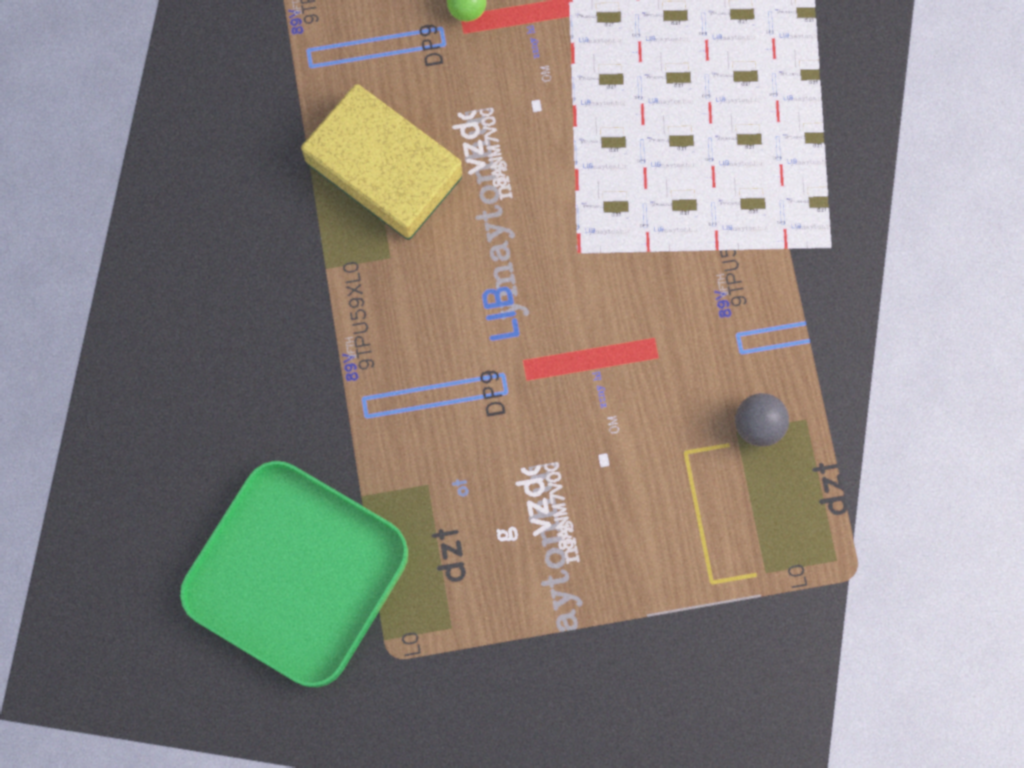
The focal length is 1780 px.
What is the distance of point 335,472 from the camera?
1429mm

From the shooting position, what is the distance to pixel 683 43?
4.970 ft

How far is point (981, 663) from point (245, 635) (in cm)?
105.9

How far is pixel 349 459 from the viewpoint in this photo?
143.2 cm

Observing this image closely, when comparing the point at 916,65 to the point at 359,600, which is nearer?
the point at 359,600

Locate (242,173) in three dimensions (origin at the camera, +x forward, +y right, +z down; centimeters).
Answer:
(149.0, -22.6, -17.7)

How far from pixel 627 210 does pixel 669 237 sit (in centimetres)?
4.2

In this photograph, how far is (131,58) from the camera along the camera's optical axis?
7.549ft

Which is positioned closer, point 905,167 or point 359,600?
point 359,600

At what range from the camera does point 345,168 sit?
1451 millimetres

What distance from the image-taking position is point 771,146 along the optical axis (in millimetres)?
1492

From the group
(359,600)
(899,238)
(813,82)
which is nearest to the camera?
(359,600)

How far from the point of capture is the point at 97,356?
4.768ft

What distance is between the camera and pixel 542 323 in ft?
4.78

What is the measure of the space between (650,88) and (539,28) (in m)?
0.11

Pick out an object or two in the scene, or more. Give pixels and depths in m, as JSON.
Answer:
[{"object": "ball", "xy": [762, 419], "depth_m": 1.394}, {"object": "tray", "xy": [295, 574], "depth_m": 1.407}]

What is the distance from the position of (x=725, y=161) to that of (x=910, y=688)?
875 mm

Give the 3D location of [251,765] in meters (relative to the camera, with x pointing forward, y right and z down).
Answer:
(2.088, -0.306, 0.449)
